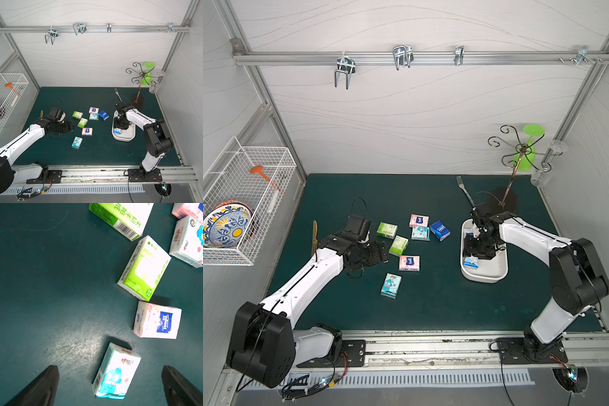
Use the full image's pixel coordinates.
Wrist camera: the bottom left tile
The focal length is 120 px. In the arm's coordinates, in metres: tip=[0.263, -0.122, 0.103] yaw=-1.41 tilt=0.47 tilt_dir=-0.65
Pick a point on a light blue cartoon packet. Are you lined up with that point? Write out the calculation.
Light blue cartoon packet: pixel (115, 372)
Spot straight below the gripper: (90, 332)
Error right in the image ≈ 0.032 m
Error up in the image ≈ -0.052 m
Image right, in the arm's axes = (cos(yaw), sin(yaw)) = (cos(-1.41), sin(-1.41)) = (0.160, -0.987)
Image up, in the arm's axes = (-sin(yaw), cos(yaw)) = (0.987, 0.160)
Move = error right × image right + error up × image up = 0.032 × (0.160, -0.987) + (-0.052) × (0.987, 0.160) = (-0.046, -0.040) m
Goal = tip + move = (0.263, -0.122) + (-0.046, -0.040) = (0.217, -0.162) m
Distance to move = √((-0.046)² + (-0.040)²) = 0.061 m
Lined up (within 0.02 m)? 0.061 ≥ 0.02, so no
